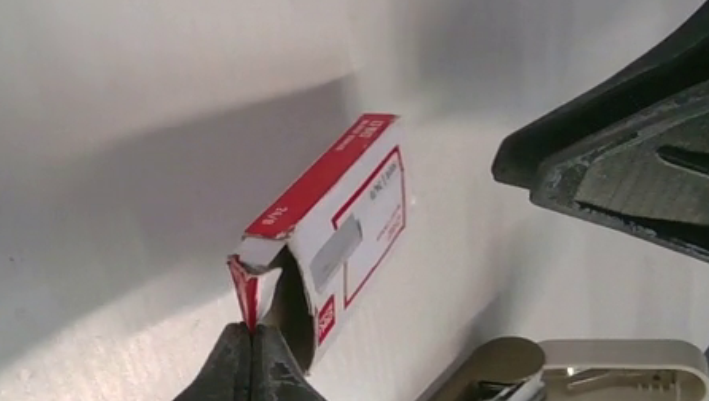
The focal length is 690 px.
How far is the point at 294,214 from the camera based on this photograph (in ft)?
0.493

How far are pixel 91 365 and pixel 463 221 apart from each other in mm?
148

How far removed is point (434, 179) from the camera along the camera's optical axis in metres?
0.238

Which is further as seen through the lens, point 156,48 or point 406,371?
point 406,371

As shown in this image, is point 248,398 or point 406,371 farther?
point 406,371

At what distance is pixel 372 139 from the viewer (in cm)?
17.9

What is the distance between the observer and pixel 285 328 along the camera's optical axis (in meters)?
0.145

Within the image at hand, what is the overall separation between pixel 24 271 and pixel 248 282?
0.047m

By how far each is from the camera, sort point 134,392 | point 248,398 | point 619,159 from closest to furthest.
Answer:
point 248,398 → point 134,392 → point 619,159

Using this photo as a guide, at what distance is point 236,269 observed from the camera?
0.449 feet

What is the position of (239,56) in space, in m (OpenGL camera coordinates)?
(-0.029, 0.035, -0.170)

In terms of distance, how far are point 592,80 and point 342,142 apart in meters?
0.175

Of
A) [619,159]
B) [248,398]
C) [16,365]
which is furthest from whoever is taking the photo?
[619,159]

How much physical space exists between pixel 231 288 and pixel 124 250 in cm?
3.4

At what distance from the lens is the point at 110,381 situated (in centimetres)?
15.2

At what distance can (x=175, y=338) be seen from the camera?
165mm

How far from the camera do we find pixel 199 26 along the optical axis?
16.1 centimetres

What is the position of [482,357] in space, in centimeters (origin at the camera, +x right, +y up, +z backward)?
(4.8, -6.1, -27.0)

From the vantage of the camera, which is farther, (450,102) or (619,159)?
(450,102)

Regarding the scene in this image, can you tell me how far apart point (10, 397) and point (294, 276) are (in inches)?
2.60

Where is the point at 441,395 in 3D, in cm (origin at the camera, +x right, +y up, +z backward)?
(3.1, -7.2, -25.4)

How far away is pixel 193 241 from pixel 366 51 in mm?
78

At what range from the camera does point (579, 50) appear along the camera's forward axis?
303 millimetres
